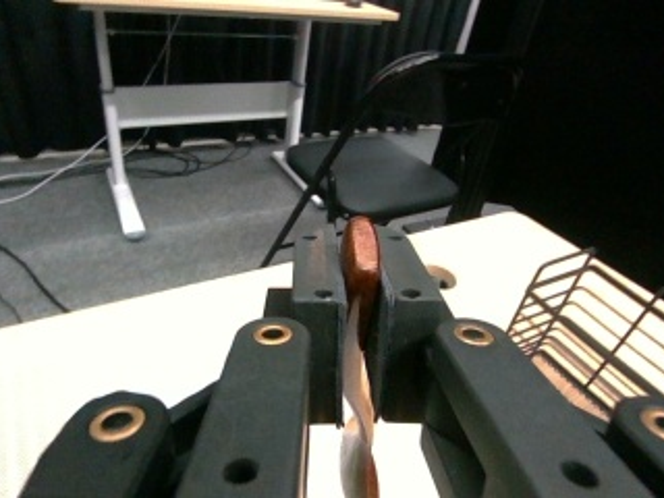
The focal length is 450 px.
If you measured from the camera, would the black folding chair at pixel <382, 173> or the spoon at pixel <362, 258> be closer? It looks like the spoon is nearer.
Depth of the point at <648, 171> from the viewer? The point at <648, 171> sits about 127.9 centimeters away.
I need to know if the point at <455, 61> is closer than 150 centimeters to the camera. yes
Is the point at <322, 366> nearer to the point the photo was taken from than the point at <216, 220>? yes
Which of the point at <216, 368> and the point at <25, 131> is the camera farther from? The point at <25, 131>, by depth.
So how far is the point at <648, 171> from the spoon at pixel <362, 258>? Close to 148.2 centimeters.
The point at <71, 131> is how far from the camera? About 183.3 centimeters.
